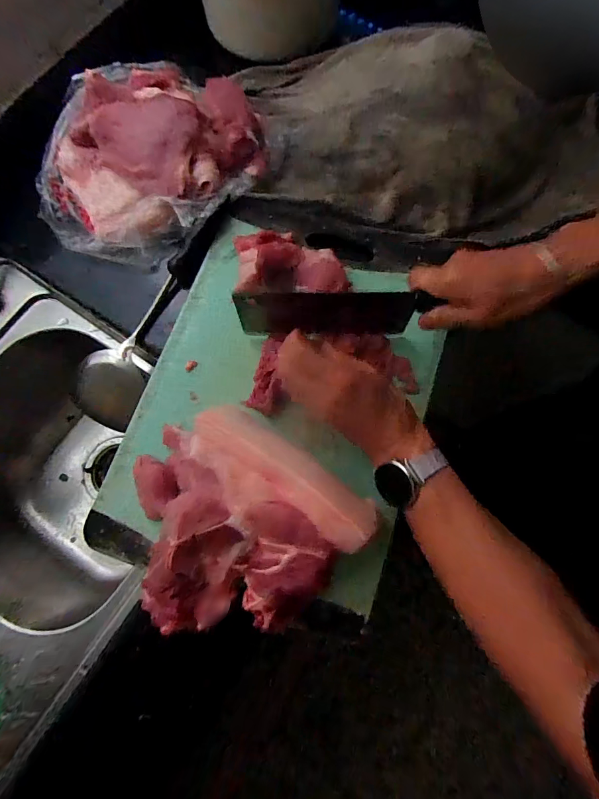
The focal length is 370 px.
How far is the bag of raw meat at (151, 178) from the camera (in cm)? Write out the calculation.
Endpoints: (40, 165), (264, 165)
Actual size ≈ 27.1 cm
Size in the image = 264 − 40 = 224 px
Distance from the camera = focal length × actual size ÷ size in the image = 370 × 27.1 ÷ 224 = 44.8 cm
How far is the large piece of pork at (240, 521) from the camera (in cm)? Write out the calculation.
Endpoints: (144, 513), (377, 513)
Actual size ≈ 20.9 cm
Size in the image = 377 − 144 = 233 px
Distance from the camera = focal length × actual size ÷ size in the image = 370 × 20.9 ÷ 233 = 33.2 cm
